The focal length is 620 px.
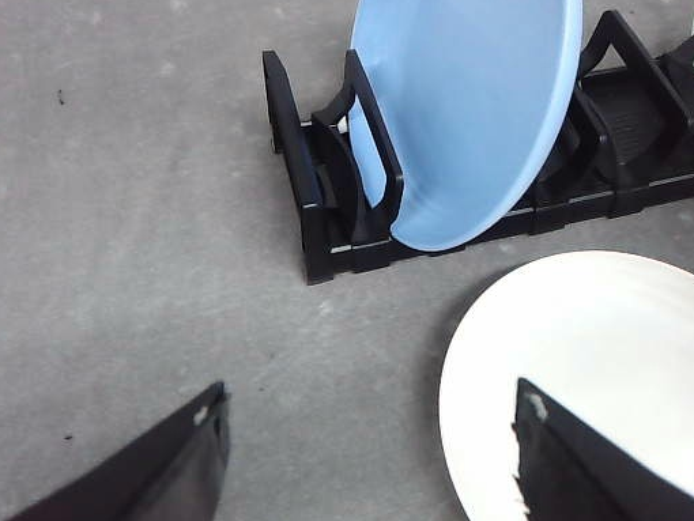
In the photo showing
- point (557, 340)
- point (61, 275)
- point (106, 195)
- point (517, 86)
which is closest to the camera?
point (517, 86)

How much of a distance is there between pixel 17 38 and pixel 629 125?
1.523 feet

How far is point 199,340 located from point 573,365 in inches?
8.50

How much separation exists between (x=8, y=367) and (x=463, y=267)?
269 mm

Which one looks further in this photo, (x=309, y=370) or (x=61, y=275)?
(x=61, y=275)

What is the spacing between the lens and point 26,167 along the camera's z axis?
1.392 feet

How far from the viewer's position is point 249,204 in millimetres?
412

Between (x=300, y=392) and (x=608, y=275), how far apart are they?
19.7cm

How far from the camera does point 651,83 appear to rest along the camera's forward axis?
37.5 cm

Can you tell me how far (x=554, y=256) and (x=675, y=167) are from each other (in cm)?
11.3

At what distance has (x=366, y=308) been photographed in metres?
0.374

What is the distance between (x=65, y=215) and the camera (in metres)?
0.405

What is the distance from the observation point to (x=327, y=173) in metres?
0.410

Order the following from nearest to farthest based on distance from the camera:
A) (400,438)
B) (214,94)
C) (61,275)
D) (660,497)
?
(660,497) → (400,438) → (61,275) → (214,94)

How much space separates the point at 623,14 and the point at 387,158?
31.9 cm

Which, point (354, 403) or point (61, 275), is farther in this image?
point (61, 275)

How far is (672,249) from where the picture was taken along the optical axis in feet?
1.308

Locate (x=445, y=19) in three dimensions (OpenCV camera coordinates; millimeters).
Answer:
(59, -145, 370)

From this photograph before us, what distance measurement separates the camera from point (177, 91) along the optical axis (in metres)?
0.464

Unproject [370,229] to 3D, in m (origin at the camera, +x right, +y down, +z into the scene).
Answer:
(0.014, -0.019, 0.369)

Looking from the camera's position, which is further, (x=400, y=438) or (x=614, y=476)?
(x=400, y=438)

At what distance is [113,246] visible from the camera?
39.3 centimetres

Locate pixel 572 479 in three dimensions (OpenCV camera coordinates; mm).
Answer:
(34, 33, 92)
